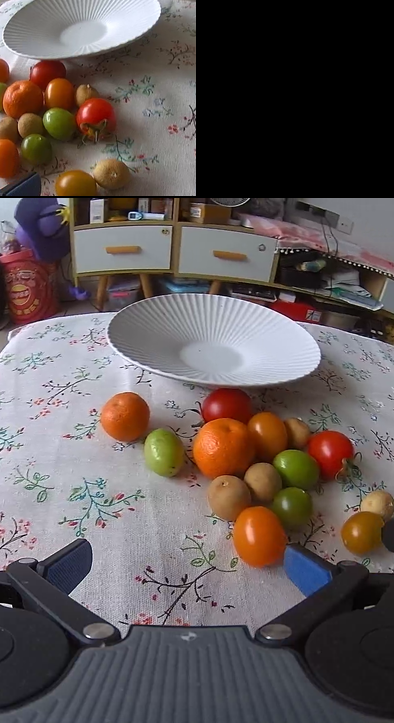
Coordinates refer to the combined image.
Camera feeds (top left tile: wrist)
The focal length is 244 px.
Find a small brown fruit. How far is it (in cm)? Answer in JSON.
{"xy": [112, 173], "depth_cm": 17.2}
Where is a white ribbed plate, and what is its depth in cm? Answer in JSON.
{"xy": [43, 26], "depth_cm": 31.5}
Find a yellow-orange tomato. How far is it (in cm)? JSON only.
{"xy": [76, 186], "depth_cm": 16.7}
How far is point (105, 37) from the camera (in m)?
0.298
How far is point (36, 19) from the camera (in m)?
0.316
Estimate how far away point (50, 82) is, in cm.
23.0
